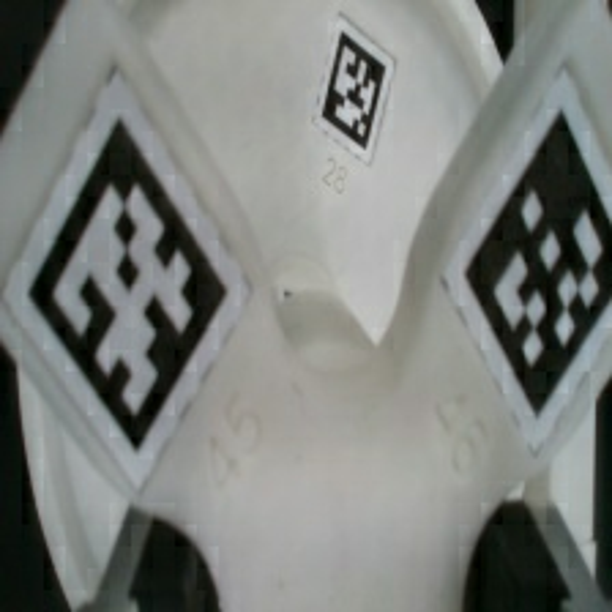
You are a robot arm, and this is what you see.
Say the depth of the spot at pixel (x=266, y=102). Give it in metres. 0.172 m.
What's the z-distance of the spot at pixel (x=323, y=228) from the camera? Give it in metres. 0.171 m.
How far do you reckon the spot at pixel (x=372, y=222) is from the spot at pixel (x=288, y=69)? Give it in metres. 0.049 m.
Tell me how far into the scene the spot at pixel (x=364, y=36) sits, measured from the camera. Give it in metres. 0.178 m.
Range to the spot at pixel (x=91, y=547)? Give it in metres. 0.172 m.
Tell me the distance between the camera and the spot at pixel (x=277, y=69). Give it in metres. 0.173 m.
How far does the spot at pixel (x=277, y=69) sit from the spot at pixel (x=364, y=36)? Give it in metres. 0.037 m.
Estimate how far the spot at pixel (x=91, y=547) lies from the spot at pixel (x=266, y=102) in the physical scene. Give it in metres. 0.121 m.
